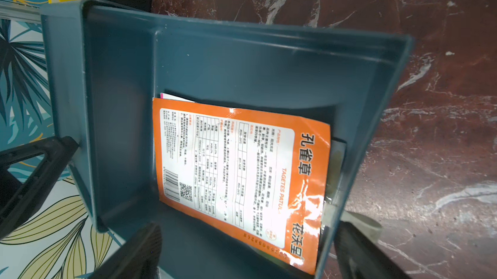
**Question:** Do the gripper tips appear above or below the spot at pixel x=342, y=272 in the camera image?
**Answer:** Above.

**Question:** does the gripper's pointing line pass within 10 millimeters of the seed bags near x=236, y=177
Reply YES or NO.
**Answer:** NO.

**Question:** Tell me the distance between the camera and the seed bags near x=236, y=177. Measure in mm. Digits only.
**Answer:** 162

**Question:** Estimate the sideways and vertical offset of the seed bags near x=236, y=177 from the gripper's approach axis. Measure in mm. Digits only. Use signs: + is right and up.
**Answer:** [-9, -25]

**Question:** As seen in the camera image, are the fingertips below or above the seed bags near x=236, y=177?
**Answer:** Below.

